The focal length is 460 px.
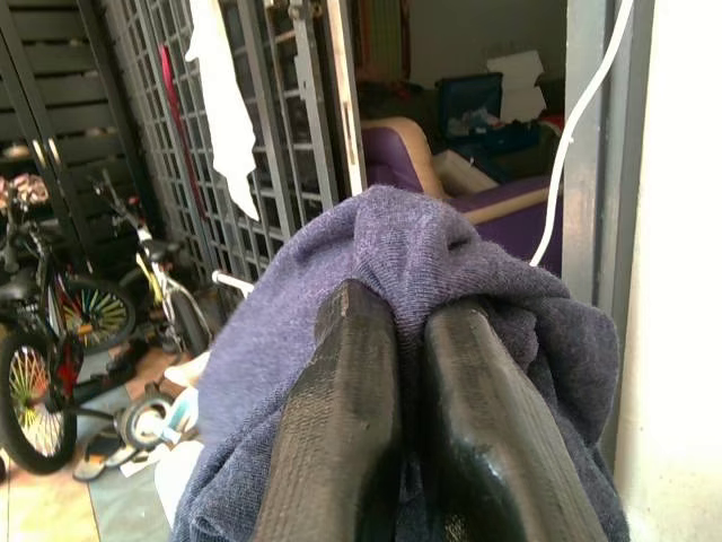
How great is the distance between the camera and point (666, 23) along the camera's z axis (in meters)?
0.543

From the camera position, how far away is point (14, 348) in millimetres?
1235

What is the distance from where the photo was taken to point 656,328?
2.172 ft

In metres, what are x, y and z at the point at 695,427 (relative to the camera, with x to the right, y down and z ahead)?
(0.478, 0.232, 0.653)

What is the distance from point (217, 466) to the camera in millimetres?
91

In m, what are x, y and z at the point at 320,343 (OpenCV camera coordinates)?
(-0.006, 0.013, 0.073)

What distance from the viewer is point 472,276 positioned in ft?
0.277

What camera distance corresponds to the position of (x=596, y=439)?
10.8 cm

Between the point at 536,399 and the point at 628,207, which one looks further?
the point at 628,207

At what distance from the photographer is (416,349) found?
76 millimetres

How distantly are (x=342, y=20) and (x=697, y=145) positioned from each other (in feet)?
2.734

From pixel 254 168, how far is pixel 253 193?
0.106 metres

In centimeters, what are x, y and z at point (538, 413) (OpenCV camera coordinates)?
(2.3, 1.9, 5.9)

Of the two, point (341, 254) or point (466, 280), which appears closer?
point (466, 280)

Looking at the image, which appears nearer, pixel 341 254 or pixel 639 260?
pixel 341 254

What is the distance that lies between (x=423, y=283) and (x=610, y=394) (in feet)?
0.211

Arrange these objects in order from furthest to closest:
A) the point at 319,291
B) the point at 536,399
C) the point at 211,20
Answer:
the point at 211,20 → the point at 319,291 → the point at 536,399

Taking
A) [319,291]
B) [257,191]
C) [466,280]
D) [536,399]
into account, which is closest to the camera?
[536,399]

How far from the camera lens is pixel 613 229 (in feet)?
2.064

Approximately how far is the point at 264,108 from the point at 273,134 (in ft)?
0.219

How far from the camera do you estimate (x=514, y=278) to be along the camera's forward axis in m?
0.092

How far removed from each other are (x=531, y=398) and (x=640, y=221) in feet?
2.259

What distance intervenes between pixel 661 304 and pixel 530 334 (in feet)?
2.221
